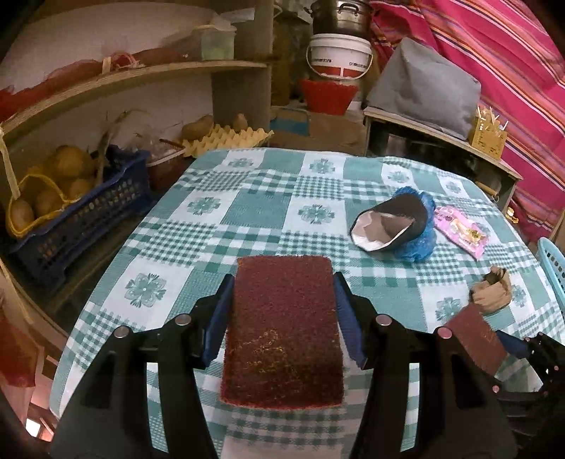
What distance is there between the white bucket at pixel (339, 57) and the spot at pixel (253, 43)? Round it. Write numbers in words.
thirty-nine centimetres
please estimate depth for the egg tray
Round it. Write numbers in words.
sixty-eight centimetres
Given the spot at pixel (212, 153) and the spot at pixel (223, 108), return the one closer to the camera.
the spot at pixel (212, 153)
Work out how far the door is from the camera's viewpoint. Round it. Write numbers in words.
not visible
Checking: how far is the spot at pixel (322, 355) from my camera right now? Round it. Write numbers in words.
nine centimetres
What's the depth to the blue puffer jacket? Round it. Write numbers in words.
not in view
